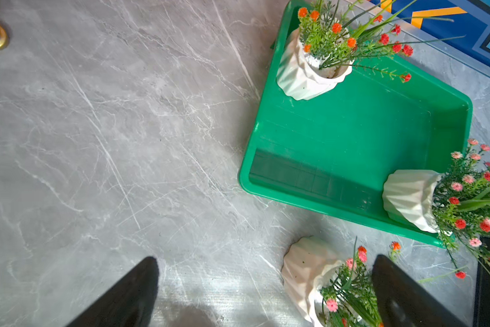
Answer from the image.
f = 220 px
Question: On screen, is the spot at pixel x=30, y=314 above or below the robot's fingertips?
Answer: below

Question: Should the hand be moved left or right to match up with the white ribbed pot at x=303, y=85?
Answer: right

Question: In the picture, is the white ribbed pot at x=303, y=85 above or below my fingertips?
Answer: above

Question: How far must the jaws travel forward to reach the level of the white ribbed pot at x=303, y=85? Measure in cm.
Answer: approximately 23.4 centimeters

